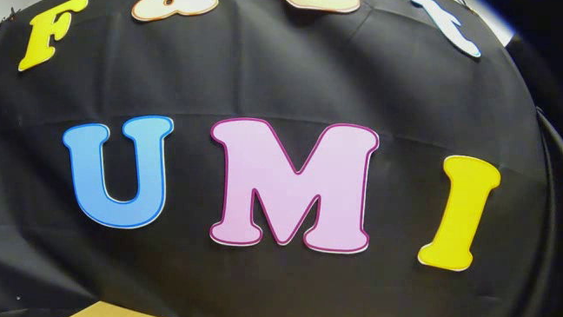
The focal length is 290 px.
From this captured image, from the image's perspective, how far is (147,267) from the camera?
2.046ft

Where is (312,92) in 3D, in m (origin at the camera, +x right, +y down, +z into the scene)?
(0.075, -0.161, 0.592)

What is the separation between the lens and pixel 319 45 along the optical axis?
594 mm

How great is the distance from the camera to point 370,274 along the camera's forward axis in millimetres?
592

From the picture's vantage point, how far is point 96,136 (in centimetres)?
58.7

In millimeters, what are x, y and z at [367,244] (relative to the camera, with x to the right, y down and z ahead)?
(205, 200, 591)

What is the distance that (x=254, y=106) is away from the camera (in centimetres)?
59.2

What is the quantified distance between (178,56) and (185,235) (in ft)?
1.596

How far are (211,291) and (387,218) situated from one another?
476 millimetres

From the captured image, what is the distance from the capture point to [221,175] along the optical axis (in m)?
0.592

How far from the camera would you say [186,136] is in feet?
1.938

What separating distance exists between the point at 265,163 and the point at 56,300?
864mm

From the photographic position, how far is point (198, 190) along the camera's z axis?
594 millimetres

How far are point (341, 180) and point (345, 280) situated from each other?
0.850 feet

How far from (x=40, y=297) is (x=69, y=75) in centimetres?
85.4

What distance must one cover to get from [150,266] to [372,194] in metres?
0.593

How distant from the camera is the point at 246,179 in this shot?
1.941ft

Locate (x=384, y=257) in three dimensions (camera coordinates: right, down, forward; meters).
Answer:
(0.258, 0.233, 0.591)
